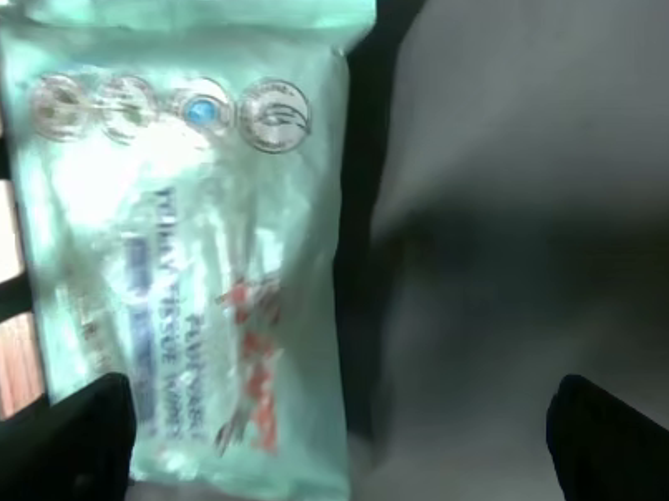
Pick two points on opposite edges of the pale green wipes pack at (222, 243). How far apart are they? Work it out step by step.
Real size ≈ 6.8 cm
Opposite edges: (25, 243), (336, 243)
Size in pixels = 336 - 25 = 311 px
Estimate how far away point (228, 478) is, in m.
0.125
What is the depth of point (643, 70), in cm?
11.3
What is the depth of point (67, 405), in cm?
8.0
